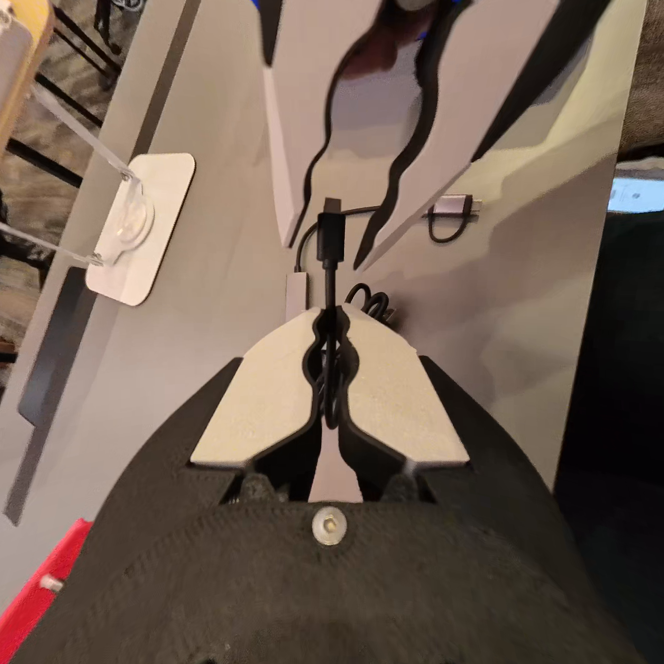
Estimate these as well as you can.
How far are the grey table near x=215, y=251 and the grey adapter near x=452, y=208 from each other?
I get 26.3 centimetres.
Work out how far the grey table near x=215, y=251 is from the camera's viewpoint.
Approximately 33.6 centimetres.
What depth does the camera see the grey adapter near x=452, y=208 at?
Depth: 22.1 centimetres.
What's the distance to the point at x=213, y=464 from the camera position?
6.3 centimetres or so.
